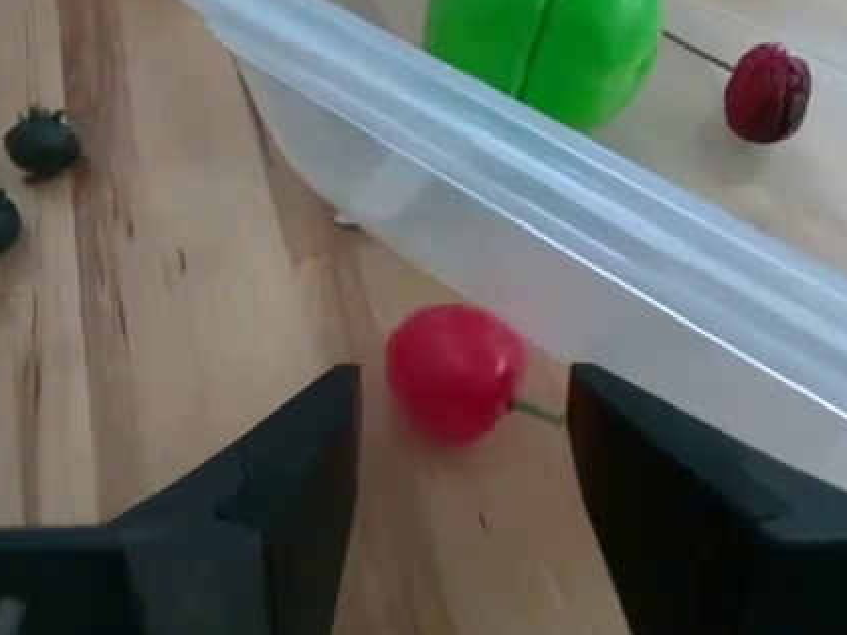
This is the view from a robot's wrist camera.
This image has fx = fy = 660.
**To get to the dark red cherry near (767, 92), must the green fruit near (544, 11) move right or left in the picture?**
right

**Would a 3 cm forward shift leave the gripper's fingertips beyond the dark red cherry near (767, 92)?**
No

